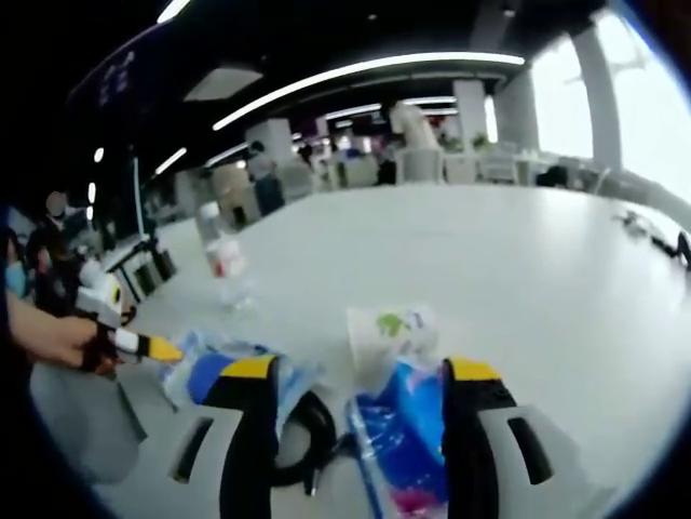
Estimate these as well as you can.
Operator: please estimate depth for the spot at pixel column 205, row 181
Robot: 4220 mm
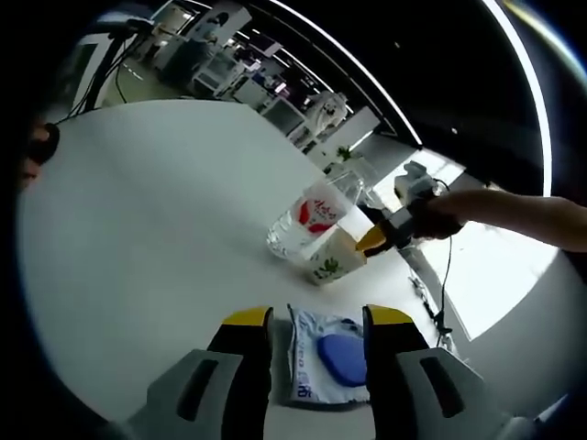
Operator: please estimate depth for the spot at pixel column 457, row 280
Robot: 1972 mm
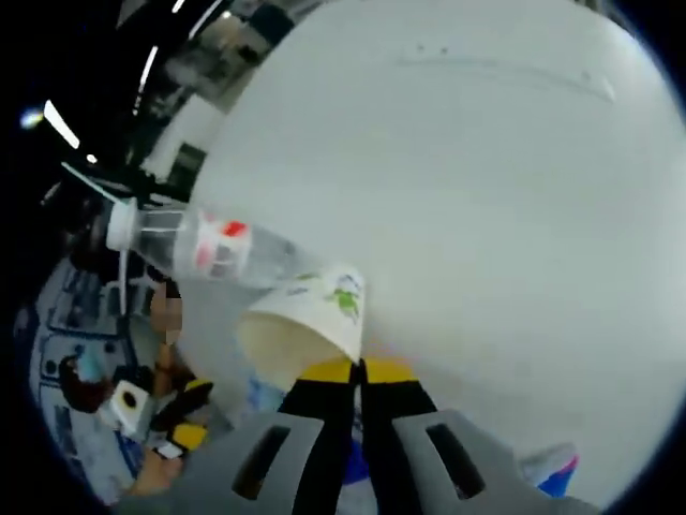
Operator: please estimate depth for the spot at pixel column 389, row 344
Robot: 167 mm
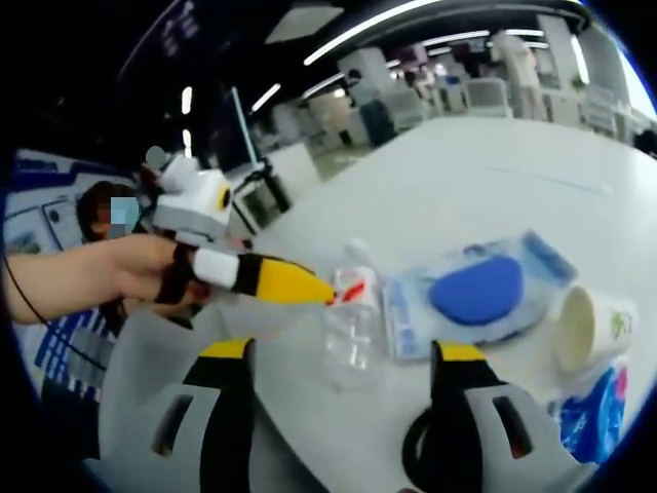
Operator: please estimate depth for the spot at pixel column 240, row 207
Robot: 1589 mm
